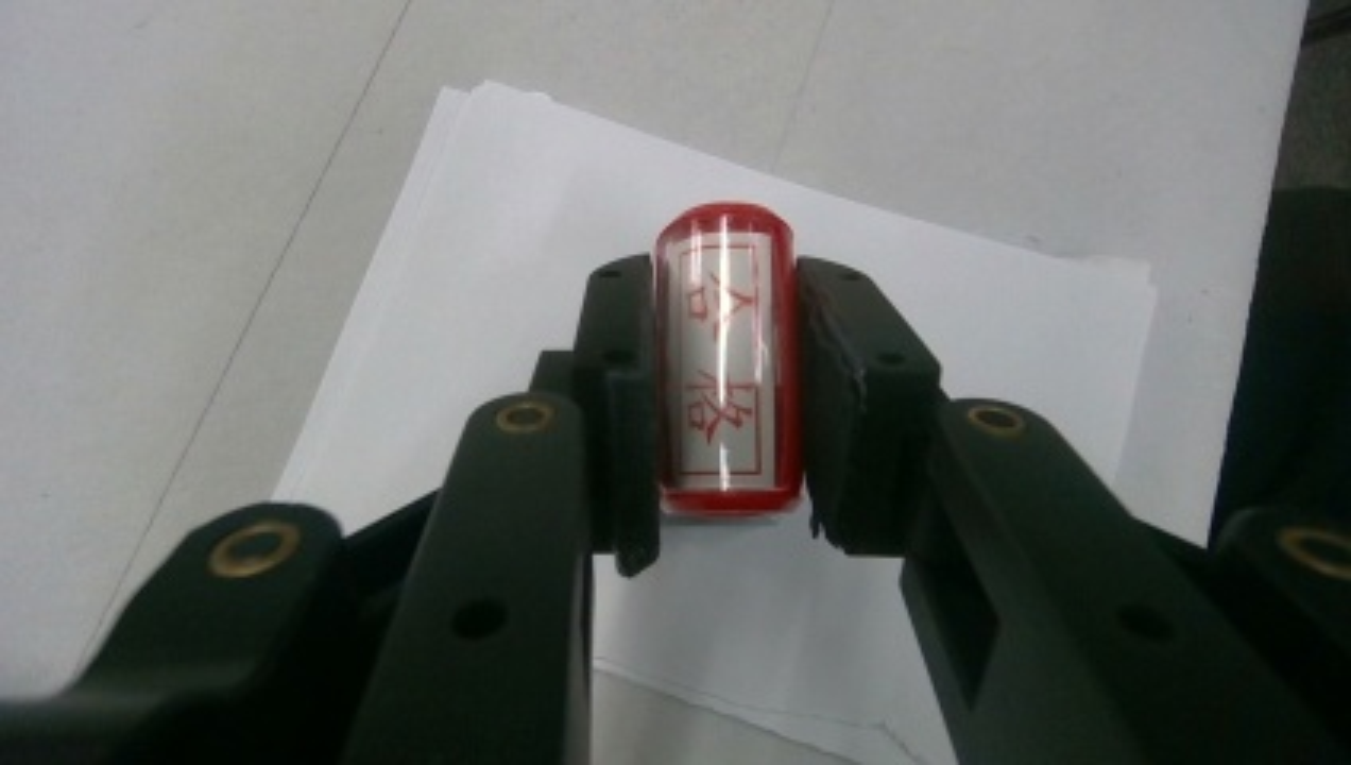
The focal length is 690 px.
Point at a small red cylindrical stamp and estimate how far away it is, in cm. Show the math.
Position in the image: (724, 272)
Endpoints: (722, 205), (732, 514)
Apparent size = sqrt((732 - 722)^2 + (514 - 205)^2) = 309 px
True size ≈ 4.7 cm
Depth = focal length * true size / apparent size = 690 * 4.7 / 309 = 10.5 cm
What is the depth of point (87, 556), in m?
0.133
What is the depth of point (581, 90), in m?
0.154
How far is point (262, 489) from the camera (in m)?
0.136
